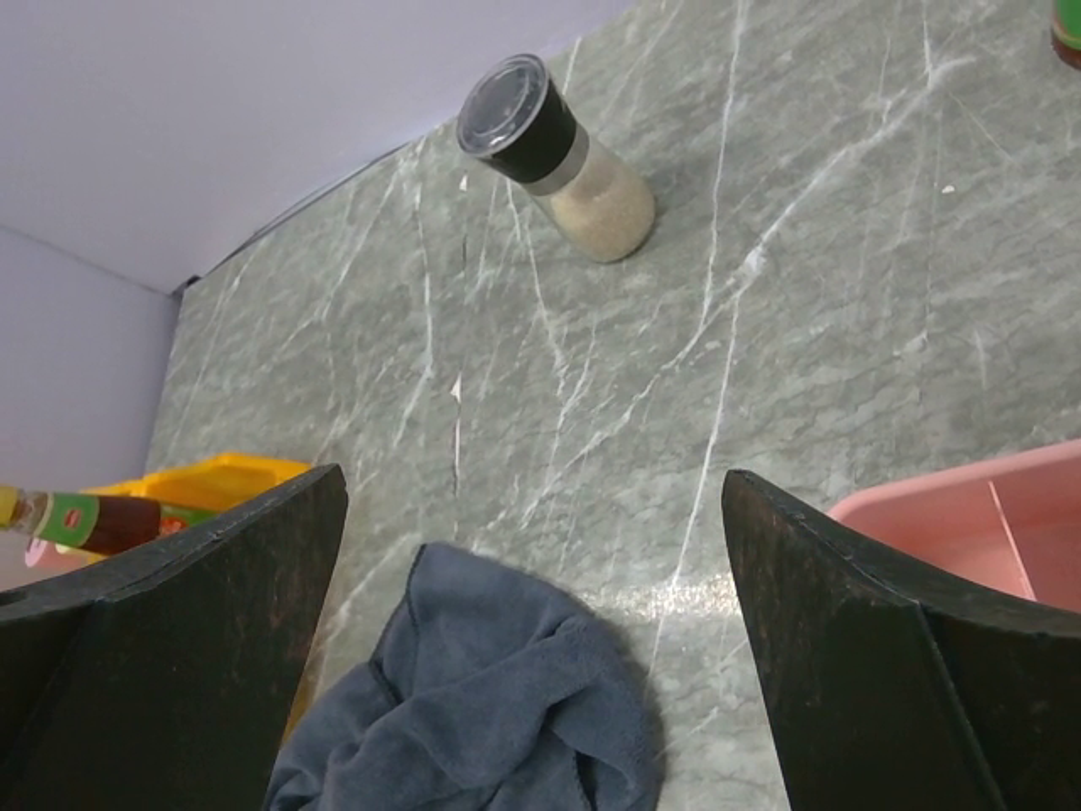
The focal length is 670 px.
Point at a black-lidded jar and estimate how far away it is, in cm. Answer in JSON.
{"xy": [519, 127], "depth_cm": 34.4}
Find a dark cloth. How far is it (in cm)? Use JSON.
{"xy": [494, 700], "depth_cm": 36.0}
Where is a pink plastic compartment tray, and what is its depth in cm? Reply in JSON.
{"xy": [955, 516], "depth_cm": 24.5}
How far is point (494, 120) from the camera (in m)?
0.356
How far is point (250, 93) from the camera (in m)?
0.613
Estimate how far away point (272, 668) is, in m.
0.114
